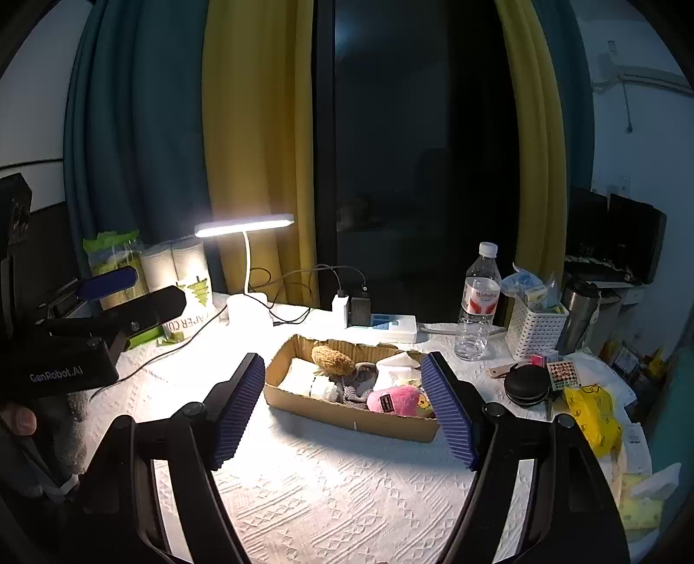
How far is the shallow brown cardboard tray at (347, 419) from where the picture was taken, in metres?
0.325 m or so.
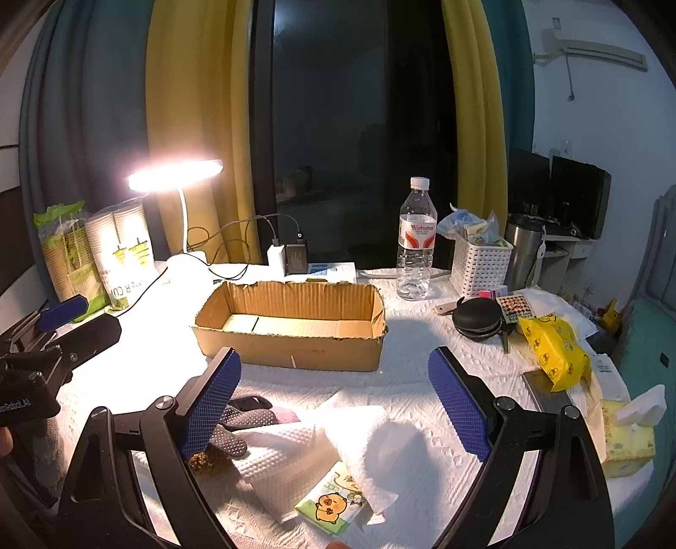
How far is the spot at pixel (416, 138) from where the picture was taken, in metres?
0.858 m or so.
